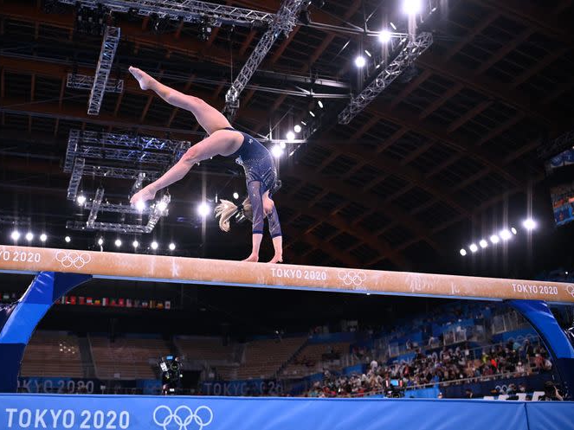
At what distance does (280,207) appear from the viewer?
25.8 meters

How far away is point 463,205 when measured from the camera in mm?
21746

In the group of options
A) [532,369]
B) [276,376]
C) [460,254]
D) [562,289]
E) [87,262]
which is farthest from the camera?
[276,376]

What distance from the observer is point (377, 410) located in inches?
148

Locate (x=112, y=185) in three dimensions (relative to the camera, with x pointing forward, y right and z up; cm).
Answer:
(2367, -766, 129)

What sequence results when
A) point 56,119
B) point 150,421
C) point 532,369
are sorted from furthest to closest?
1. point 56,119
2. point 532,369
3. point 150,421

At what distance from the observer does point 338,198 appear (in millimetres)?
24745

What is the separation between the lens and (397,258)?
26.7 meters

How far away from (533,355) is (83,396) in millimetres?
14432

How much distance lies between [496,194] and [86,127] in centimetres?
1532

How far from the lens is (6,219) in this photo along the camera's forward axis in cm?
2300

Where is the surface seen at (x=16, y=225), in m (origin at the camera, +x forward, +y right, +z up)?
(23.66, -11.96, -0.46)

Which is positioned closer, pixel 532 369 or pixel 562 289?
pixel 562 289

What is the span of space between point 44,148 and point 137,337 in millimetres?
15160

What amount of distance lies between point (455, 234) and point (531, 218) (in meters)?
4.19

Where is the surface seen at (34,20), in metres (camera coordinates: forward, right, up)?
(13.47, -6.36, 4.90)

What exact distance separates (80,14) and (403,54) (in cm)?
695

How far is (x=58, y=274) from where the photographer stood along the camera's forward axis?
475 centimetres

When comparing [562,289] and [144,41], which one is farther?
[144,41]

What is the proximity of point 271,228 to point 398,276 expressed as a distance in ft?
4.41

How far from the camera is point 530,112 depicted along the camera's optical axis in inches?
645

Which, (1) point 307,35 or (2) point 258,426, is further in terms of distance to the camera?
(1) point 307,35

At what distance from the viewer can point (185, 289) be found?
101 ft
